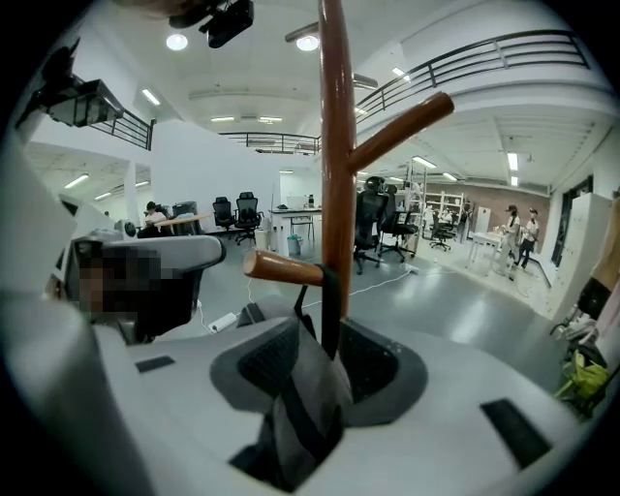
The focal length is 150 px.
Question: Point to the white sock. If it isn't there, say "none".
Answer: none

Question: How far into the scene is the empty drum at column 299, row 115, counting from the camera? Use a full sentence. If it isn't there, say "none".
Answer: none

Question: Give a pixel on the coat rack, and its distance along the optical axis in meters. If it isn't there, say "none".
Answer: column 336, row 145, 0.11 metres

